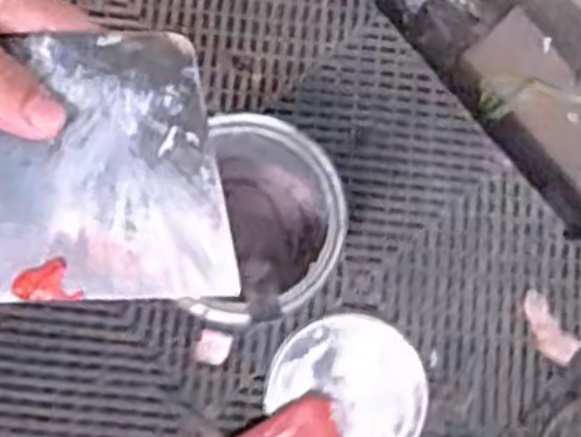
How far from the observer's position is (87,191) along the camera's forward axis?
346 millimetres

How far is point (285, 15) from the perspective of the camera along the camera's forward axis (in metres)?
0.976

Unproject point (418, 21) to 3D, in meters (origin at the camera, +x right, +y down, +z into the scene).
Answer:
(0.170, -0.262, 1.234)

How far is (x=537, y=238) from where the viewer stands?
3.157ft

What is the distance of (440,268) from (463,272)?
24 millimetres

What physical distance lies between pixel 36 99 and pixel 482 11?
37.96 inches

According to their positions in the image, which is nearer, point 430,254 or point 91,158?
point 91,158

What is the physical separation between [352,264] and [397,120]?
15.7cm

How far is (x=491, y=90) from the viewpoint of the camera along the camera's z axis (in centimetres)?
112.5

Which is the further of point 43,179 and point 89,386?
point 89,386

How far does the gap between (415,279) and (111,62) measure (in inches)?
24.95

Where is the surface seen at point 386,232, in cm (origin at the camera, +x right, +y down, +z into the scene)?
(9.6, 1.4, 94.7)

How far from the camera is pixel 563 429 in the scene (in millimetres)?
926

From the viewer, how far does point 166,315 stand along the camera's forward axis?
0.933 m

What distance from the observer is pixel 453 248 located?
94.9 centimetres

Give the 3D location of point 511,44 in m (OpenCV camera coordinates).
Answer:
(0.277, -0.218, 1.167)

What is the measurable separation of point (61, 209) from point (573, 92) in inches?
35.80

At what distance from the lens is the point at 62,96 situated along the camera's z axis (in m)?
0.346

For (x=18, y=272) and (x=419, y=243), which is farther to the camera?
(x=419, y=243)

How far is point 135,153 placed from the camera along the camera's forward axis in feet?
1.151
